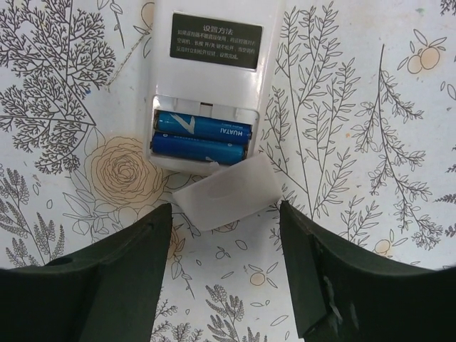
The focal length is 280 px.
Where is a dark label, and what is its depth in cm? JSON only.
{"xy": [203, 39], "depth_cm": 11.5}
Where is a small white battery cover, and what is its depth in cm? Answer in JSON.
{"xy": [239, 190], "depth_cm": 13.9}
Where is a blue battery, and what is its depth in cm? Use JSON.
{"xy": [201, 127], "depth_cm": 12.8}
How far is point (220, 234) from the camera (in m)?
0.16
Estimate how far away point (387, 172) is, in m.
0.15
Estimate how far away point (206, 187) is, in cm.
13.8
